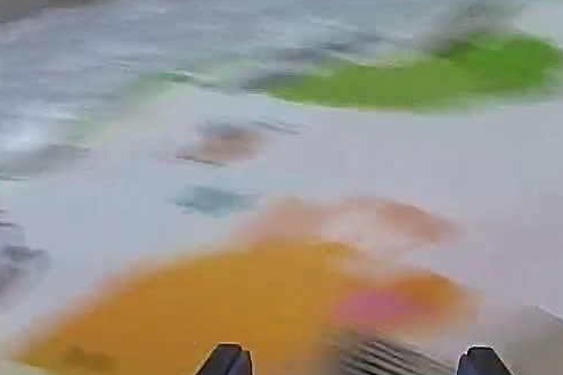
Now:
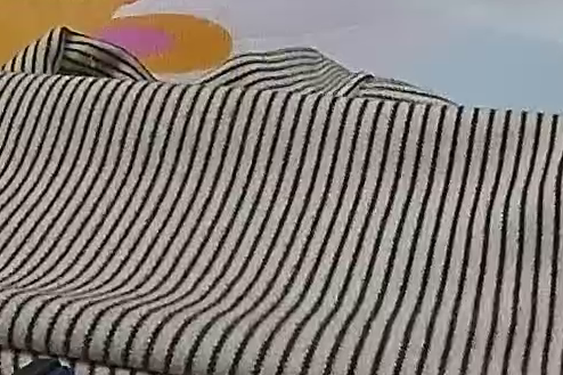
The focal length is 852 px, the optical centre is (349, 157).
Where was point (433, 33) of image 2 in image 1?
out of view
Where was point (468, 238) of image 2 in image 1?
out of view
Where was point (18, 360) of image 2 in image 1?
out of view
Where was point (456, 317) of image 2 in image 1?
out of view
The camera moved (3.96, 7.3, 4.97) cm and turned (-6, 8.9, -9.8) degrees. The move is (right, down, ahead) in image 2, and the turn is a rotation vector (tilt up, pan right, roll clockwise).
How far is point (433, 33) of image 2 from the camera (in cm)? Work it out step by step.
In image 1: out of view, so can't triangulate
Depth by eye ≈ 34.5 cm
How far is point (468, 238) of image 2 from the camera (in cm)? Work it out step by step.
In image 1: out of view, so can't triangulate
Depth by eye ≈ 17.9 cm
